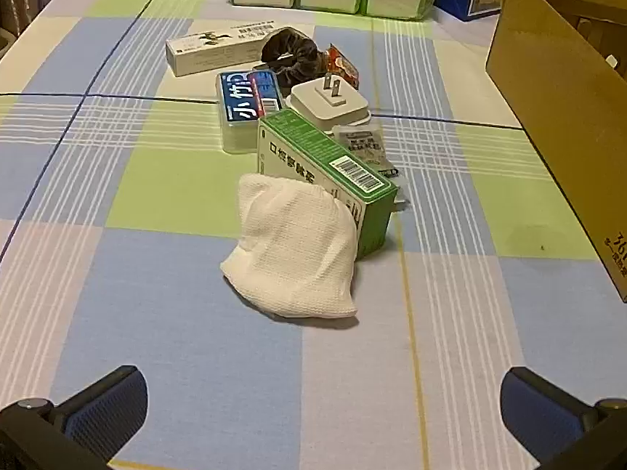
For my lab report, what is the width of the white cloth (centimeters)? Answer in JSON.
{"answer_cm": 7.5}
